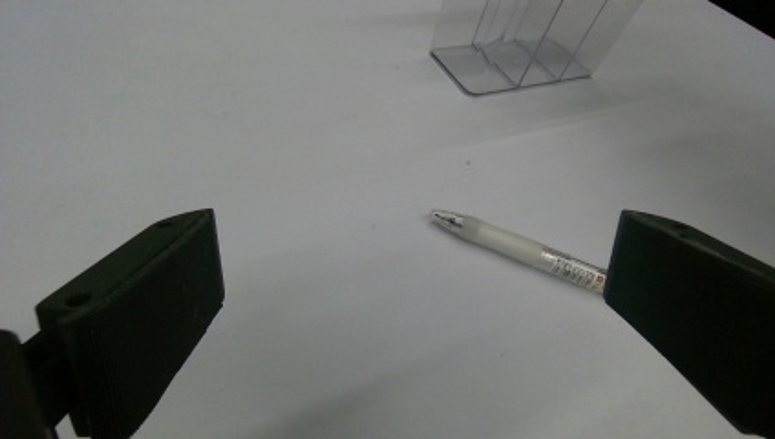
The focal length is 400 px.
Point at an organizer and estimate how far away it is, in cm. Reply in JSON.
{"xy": [512, 44], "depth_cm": 27.3}
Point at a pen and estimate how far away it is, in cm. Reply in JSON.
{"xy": [509, 244], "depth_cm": 19.1}
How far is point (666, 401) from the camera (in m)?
0.164
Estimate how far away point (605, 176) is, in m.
0.246
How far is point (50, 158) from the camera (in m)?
0.181
